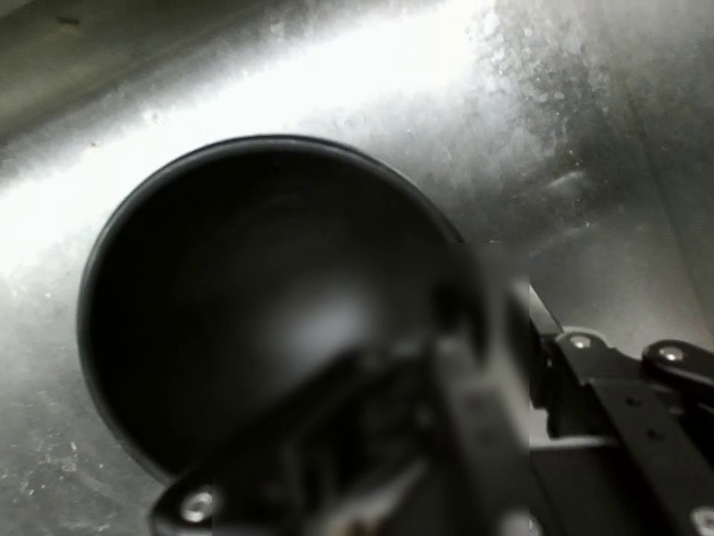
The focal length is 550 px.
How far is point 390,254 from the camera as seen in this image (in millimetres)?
198

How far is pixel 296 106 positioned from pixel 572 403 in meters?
0.141

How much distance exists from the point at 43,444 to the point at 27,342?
0.149 ft

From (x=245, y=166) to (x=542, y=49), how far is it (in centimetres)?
11.2

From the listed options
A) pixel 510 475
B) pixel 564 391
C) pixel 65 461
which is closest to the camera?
pixel 510 475

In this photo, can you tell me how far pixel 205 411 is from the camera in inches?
7.91

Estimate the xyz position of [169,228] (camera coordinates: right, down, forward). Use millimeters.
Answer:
(-65, -14, 194)

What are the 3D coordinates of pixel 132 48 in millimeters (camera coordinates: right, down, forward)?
(-79, -77, 197)

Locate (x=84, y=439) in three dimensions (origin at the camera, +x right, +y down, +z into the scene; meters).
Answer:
(-0.114, 0.072, 0.236)

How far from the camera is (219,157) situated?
18.5 centimetres

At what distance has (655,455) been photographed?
3.24 inches

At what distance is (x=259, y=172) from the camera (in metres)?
0.190

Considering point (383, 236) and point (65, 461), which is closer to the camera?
point (383, 236)

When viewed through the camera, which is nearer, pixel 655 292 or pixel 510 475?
pixel 510 475

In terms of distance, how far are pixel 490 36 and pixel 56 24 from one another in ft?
0.477

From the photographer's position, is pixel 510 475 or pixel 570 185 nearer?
pixel 510 475

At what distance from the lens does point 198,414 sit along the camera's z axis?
200mm

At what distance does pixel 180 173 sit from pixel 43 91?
0.204ft

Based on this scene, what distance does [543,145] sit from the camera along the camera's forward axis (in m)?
0.199

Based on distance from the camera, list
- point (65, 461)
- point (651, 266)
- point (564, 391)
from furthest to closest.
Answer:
point (65, 461)
point (651, 266)
point (564, 391)

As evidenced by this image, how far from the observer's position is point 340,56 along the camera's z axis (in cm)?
19.6

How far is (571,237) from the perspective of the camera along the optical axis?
20.5cm

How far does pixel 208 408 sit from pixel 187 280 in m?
0.047
